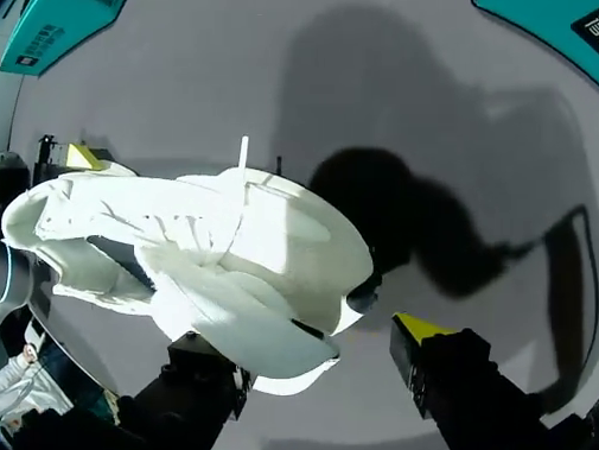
Operator: How far from the spot at pixel 389,71 is the spot at pixel 319,392? Measure in mm. Roughly is fine. Digits only.
Robot: 268
Operator: Range to the spot at pixel 513,209? Measure in mm. Roughly is fine. Digits only.
Robot: 136
Operator: What depth does the camera see the spot at pixel 319,392 at? Measure in mm. Roughly is fine. Digits only.
Robot: 195
Operator: From this vantage point, how far off is the spot at pixel 389,71? Measure in mm. Roughly is fine. Digits only.
Robot: 139
Operator: Give the depth of the spot at pixel 131,128 relative to the camera. Measure in mm. Roughly is fine. Digits only.
Robot: 186
Operator: I want to know how far the spot at pixel 259,67 is from the camera. Measure in mm. Roughly is fine. Digits only.
Robot: 155
Operator: Depth to the spot at pixel 419,88, please. Measure in mm. Roughly is fine. Digits only.
Robot: 137
